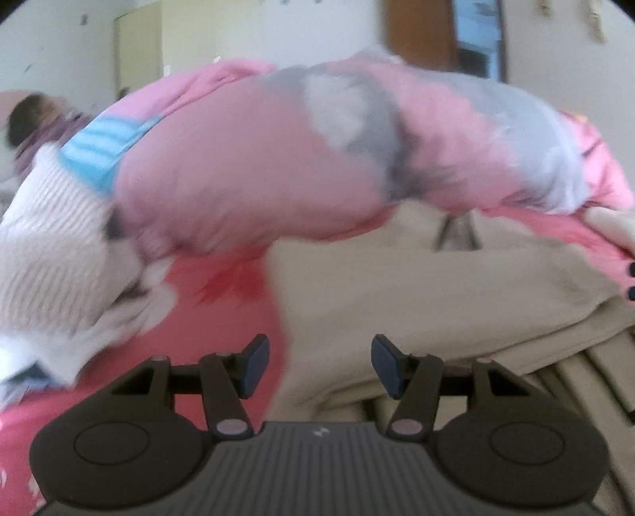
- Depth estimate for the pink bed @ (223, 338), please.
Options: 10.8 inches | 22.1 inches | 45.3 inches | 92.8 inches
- 10.8 inches
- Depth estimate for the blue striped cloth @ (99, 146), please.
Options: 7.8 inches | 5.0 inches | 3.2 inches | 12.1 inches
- 12.1 inches
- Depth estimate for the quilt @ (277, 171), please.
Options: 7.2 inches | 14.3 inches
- 14.3 inches
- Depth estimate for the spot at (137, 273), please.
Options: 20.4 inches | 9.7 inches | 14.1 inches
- 14.1 inches
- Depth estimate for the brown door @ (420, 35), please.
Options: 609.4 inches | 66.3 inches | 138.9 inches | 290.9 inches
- 66.3 inches
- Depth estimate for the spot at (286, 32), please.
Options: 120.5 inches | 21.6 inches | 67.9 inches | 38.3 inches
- 67.9 inches
